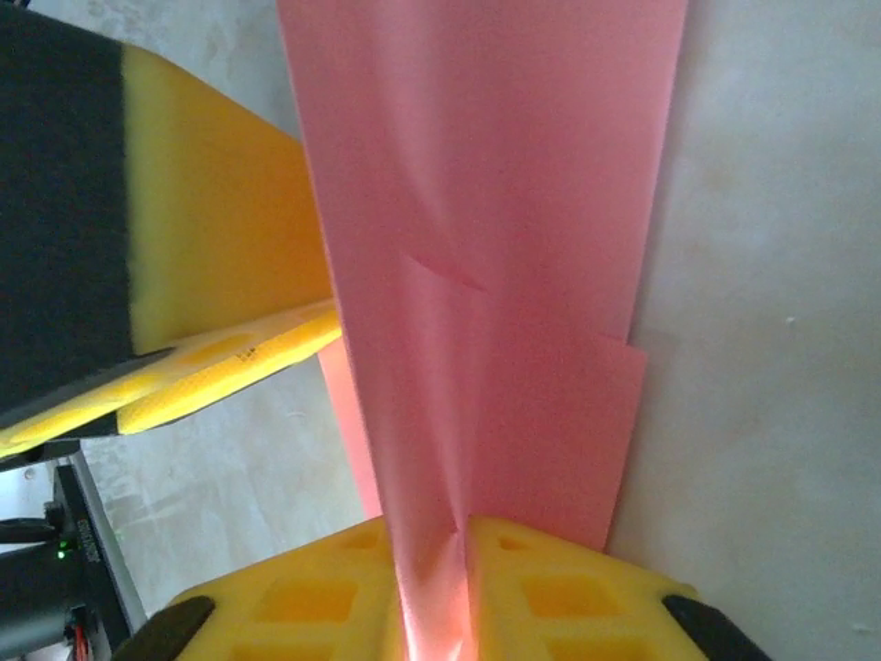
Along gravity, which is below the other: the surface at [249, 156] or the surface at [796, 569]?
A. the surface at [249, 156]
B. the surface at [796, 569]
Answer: B.
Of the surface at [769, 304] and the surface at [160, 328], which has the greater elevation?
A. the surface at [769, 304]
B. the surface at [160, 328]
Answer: B.
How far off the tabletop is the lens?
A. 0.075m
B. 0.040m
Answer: A.
